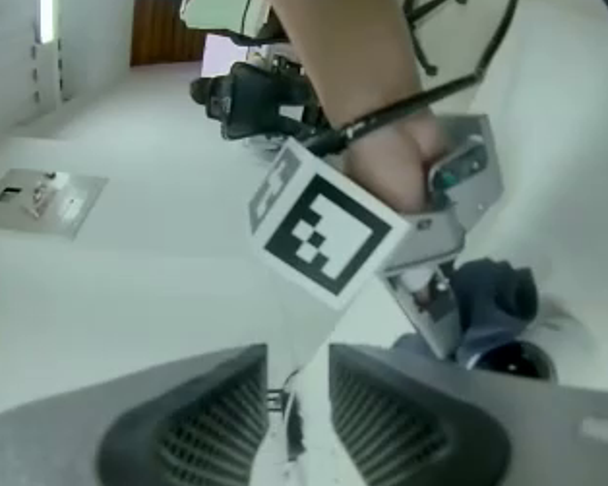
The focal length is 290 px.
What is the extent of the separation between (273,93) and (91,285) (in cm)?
139.0

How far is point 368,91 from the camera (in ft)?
0.47

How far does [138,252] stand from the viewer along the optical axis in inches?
40.06

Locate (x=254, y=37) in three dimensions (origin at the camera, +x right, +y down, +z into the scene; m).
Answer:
(-0.178, -0.768, 0.923)

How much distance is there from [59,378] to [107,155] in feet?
3.84

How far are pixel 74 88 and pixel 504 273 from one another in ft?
12.02

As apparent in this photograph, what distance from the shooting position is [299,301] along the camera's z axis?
129.1cm

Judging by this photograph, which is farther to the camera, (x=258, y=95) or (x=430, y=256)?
(x=258, y=95)

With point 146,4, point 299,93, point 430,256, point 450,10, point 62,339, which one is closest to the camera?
point 430,256

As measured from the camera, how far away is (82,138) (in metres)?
1.70

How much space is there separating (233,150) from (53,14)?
5.575ft

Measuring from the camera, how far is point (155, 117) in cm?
214.1

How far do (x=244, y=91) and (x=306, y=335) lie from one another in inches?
51.60

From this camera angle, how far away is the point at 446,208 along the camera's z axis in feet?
0.53

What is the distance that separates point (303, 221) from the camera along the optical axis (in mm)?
154

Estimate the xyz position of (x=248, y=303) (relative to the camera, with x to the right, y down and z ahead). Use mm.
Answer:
(-228, 255, 1212)

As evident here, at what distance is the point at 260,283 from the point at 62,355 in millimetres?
804

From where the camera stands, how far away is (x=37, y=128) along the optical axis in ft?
5.51

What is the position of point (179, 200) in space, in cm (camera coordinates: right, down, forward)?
(-59.7, -19.6, 131.1)

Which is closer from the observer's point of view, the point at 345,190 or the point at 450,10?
the point at 345,190

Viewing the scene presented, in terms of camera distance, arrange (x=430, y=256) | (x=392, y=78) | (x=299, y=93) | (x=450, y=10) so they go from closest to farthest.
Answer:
(x=392, y=78) → (x=430, y=256) → (x=450, y=10) → (x=299, y=93)

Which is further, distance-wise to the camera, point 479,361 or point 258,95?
point 258,95

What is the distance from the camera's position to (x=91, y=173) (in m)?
1.23
